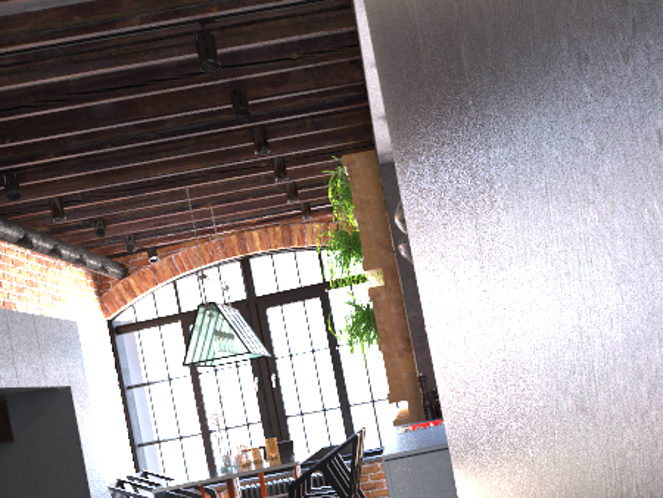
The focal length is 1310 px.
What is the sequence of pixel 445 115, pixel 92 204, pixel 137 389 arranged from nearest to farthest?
pixel 445 115, pixel 92 204, pixel 137 389

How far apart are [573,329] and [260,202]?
9.91m

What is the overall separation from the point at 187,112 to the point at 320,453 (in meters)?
5.22

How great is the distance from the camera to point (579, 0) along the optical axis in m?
0.27

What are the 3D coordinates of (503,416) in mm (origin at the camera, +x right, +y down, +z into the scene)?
(100, 98, 755)

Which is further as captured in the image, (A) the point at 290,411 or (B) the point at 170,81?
(A) the point at 290,411

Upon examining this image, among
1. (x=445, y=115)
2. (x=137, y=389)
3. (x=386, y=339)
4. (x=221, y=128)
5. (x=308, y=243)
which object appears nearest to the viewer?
(x=445, y=115)

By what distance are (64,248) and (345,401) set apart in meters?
2.79

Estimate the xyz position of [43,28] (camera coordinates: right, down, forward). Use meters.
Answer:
(-1.07, -0.82, 5.14)

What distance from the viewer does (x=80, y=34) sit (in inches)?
202

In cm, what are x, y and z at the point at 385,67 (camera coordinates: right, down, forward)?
(8, -28, 204)

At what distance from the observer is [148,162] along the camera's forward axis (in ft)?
25.4

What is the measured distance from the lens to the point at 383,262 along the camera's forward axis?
8.06m

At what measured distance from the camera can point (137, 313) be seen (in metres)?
12.3

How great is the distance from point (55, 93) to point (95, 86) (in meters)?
0.18

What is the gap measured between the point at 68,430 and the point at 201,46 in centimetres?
278

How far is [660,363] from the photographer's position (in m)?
0.25

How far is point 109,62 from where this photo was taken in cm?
565

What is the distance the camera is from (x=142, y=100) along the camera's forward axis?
6679 millimetres

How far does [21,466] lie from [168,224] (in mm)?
3212

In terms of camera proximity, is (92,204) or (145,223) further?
(145,223)

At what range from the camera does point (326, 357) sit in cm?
4840

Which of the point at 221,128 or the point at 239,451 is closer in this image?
the point at 221,128
